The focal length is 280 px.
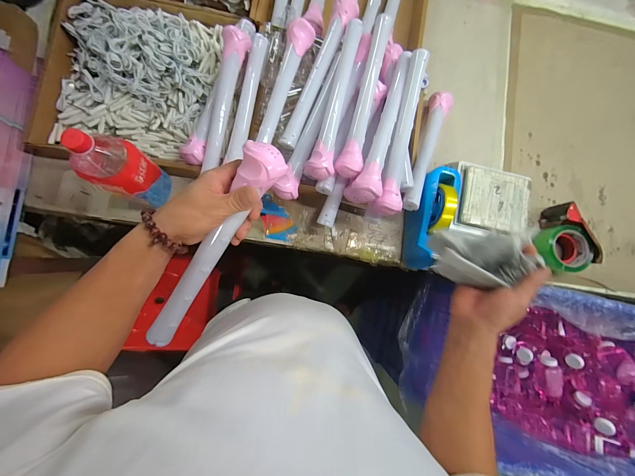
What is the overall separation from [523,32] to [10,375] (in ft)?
3.777

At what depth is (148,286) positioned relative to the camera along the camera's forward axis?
1.005 feet

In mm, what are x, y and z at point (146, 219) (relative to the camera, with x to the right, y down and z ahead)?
(-174, -19, 282)

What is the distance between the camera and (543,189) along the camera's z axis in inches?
26.72

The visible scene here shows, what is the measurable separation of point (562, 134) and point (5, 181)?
1.216m

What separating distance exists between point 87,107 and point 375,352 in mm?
1086

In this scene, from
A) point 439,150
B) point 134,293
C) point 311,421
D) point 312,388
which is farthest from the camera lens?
point 439,150

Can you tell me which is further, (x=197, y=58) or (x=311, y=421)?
(x=197, y=58)

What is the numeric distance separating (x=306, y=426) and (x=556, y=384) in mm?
789

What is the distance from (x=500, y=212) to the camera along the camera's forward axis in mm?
576

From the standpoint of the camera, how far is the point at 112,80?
569mm

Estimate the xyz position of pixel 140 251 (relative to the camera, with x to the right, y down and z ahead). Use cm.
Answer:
(-18.5, 1.4, 28.9)

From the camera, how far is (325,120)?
1.688ft

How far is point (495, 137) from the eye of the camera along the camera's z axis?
672 mm

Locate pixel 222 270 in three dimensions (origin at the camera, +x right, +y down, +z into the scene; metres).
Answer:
(-0.369, 0.125, 1.080)

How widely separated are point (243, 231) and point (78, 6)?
64.9cm

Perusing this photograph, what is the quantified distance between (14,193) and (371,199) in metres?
0.693

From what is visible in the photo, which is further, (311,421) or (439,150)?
(439,150)

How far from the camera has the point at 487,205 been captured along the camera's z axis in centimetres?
57.7

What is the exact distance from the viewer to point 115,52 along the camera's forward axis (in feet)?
1.788

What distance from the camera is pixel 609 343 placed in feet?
2.179

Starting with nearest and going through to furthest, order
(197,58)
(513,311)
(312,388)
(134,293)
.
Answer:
1. (312,388)
2. (134,293)
3. (513,311)
4. (197,58)

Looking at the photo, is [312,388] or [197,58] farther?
[197,58]
